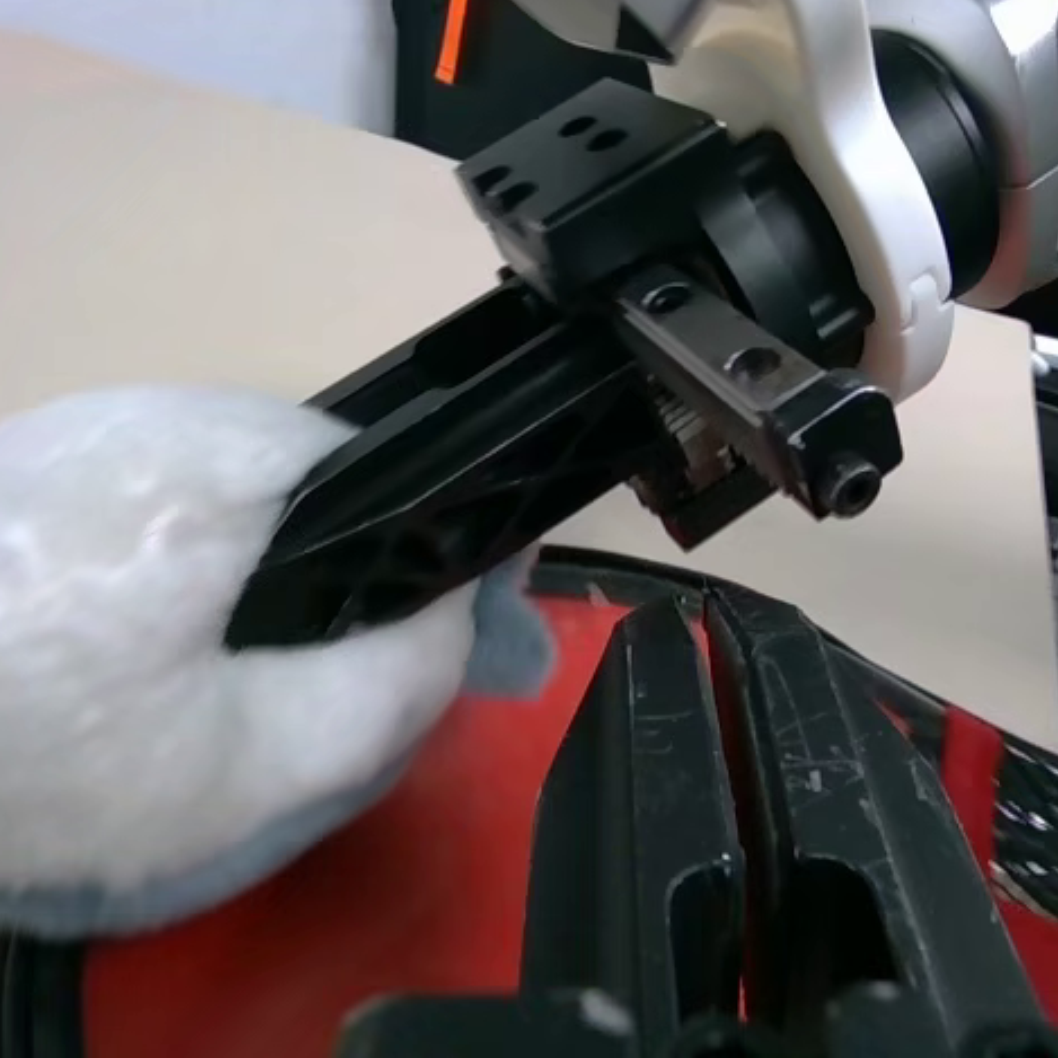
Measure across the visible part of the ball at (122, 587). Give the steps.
Real size: about 6.5 cm
Endpoints: (5, 419), (304, 849)
Apparent size = sqrt((304 - 5)^2 + (849 - 419)^2) = 524 px
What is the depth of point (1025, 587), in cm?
27.7
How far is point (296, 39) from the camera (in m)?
0.910
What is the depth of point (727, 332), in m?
0.107
